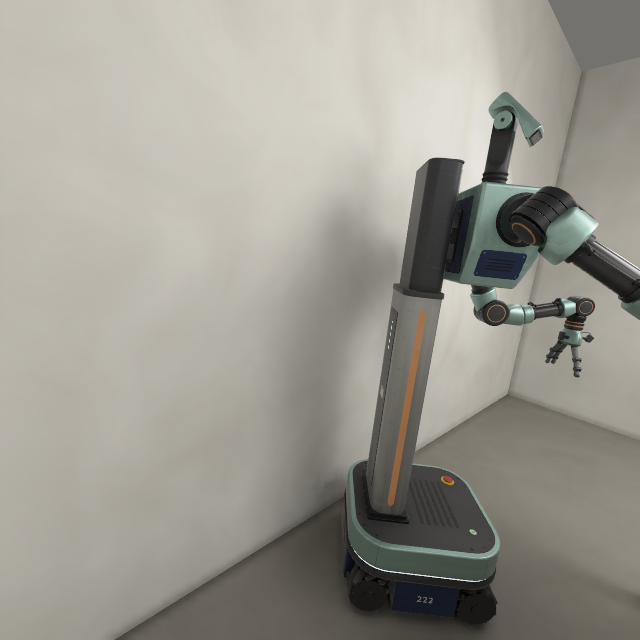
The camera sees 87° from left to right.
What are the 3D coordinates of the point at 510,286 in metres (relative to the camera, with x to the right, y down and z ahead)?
(0.496, -0.087, 0.878)

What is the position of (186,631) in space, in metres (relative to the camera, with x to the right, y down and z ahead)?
(-0.365, 0.852, 0.923)

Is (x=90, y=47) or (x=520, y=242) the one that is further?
(x=520, y=242)

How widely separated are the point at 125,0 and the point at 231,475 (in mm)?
1146

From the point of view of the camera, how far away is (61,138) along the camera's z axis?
1.978 feet

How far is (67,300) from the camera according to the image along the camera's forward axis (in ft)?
2.167

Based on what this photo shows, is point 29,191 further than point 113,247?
No

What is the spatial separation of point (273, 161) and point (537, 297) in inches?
101.22

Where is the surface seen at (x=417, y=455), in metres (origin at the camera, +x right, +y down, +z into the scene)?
(0.536, 0.745, 1.855)

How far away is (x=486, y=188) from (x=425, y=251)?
199mm

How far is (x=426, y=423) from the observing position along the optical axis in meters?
1.909

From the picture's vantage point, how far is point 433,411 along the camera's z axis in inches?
76.28

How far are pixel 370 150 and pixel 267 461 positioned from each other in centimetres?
109.8

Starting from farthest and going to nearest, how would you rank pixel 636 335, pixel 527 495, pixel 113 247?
1. pixel 636 335
2. pixel 527 495
3. pixel 113 247

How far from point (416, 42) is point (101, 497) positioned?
1660mm

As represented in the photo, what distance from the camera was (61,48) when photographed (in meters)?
0.578

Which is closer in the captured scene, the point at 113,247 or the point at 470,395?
the point at 113,247

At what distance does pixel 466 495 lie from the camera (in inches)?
47.37

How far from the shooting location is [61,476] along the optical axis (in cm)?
72.0

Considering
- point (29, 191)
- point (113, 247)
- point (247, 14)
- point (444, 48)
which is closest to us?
point (29, 191)

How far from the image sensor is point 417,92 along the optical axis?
123.2 cm

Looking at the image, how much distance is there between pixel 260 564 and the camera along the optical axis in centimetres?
113.6

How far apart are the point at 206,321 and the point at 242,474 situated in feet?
1.718
